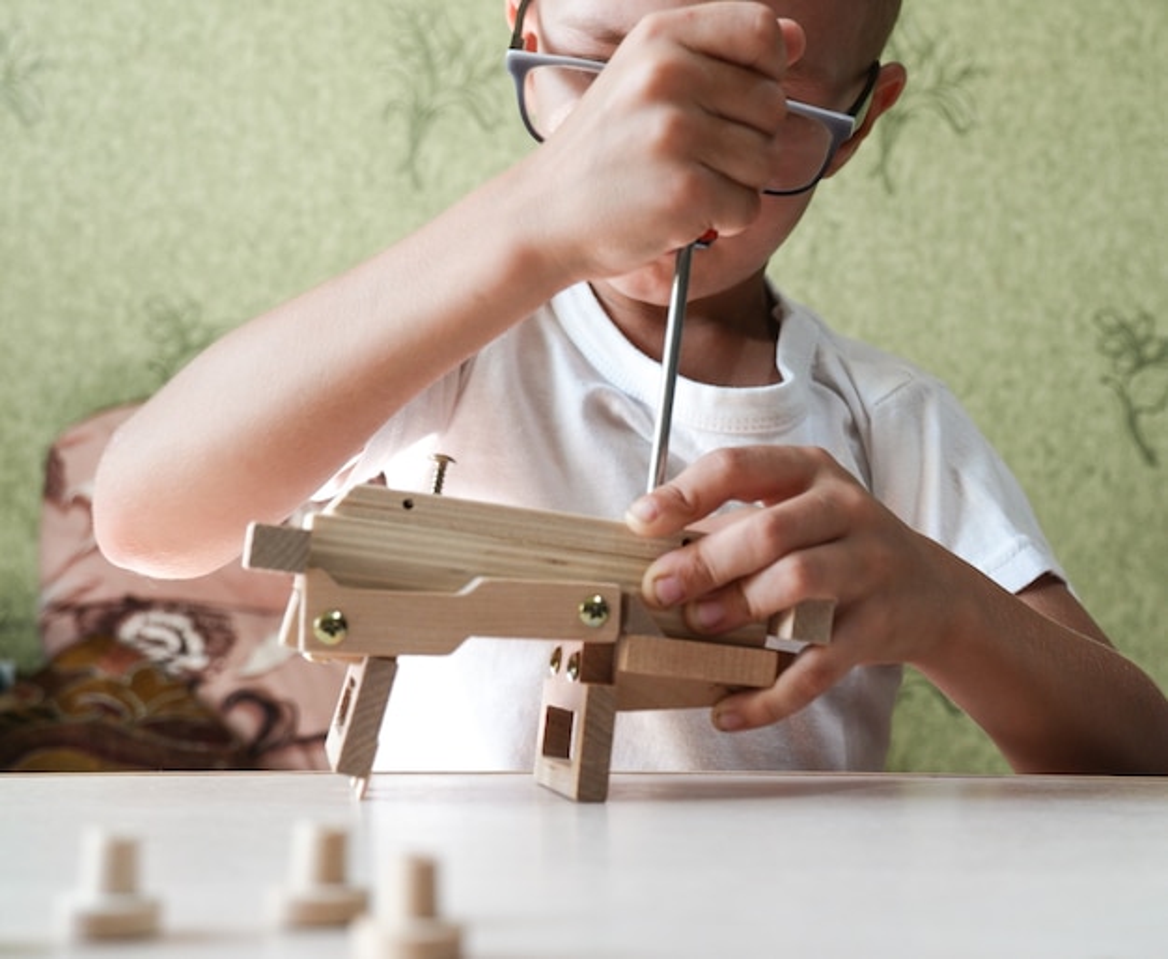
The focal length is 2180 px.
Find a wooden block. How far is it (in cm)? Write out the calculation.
Pixel: (448, 614)
Opposite edges: (303, 622), (620, 611)
Apparent span = √((620 - 303)² + (622 - 611)²) = 317 px
Real span ≈ 9.4 cm
Depth = focal length · real span / apparent span = 2180 · 9.4 / 317 = 64.6 cm
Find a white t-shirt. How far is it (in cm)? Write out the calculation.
Pixel: (599, 463)
Opposite edges: (347, 480), (1002, 463)
Apparent span = √((1002 - 347)² + (480 - 463)²) = 655 px
Real span ≈ 27.0 cm
Depth = focal length · real span / apparent span = 2180 · 27.0 / 655 = 89.9 cm
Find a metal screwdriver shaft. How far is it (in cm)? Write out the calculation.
Pixel: (670, 368)
Opposite edges: (652, 491), (685, 247)
Apparent span = √((685 - 652)² + (491 - 247)²) = 246 px
Real span ≈ 8.0 cm
Depth = focal length · real span / apparent span = 2180 · 8.0 / 246 = 70.9 cm
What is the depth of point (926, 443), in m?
0.937
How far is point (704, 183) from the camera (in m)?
0.692
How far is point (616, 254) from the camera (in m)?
0.704
